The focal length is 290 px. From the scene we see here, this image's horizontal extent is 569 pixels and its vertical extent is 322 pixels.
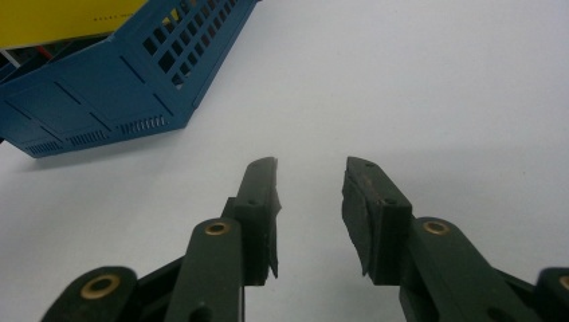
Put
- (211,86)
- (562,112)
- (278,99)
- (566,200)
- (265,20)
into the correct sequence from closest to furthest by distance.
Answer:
(566,200), (562,112), (278,99), (211,86), (265,20)

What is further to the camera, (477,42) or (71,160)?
(71,160)

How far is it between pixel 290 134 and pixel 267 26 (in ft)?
0.646

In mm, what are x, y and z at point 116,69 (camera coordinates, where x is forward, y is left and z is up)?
(224, 130, 71)

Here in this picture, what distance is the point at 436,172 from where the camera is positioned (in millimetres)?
143

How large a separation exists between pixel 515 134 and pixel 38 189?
1.334 feet

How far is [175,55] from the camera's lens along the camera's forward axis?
260mm

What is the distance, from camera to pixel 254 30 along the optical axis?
34.7 cm

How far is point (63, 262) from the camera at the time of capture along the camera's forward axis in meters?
0.212

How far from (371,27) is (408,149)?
143mm

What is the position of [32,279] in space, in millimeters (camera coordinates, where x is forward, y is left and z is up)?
(213, 185, -87)

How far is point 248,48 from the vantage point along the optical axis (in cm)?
31.9

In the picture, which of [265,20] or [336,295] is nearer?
[336,295]

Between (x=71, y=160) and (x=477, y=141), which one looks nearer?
(x=477, y=141)

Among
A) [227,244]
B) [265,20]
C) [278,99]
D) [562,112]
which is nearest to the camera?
[227,244]

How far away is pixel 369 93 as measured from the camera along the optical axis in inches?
7.78

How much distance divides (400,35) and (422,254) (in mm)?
210

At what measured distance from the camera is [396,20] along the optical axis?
0.790ft

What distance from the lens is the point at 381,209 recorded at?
2.77 inches

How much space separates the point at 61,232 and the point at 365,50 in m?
0.288

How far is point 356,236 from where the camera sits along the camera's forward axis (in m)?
0.088

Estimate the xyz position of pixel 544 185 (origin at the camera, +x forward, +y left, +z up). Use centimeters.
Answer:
(12.0, -10.8, -1.0)

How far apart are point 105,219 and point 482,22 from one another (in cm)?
31.0
